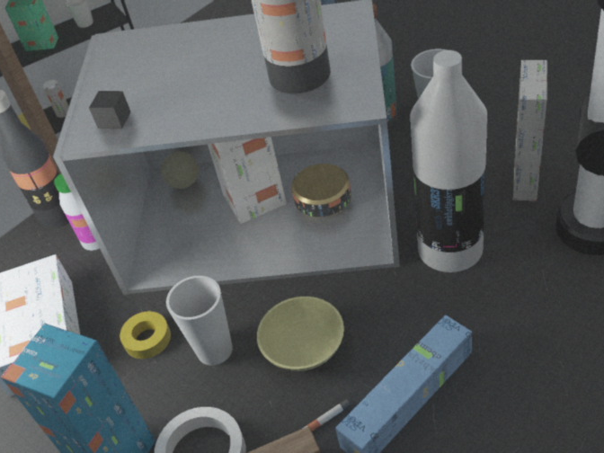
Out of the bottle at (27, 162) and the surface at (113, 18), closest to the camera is the bottle at (27, 162).
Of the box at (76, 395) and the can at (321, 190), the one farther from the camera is the can.
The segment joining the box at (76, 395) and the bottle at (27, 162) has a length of 459 mm.
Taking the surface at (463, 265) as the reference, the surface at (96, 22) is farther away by 1651 mm.
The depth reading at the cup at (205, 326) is 923 mm.
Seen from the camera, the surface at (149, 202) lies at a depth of 1207 mm.
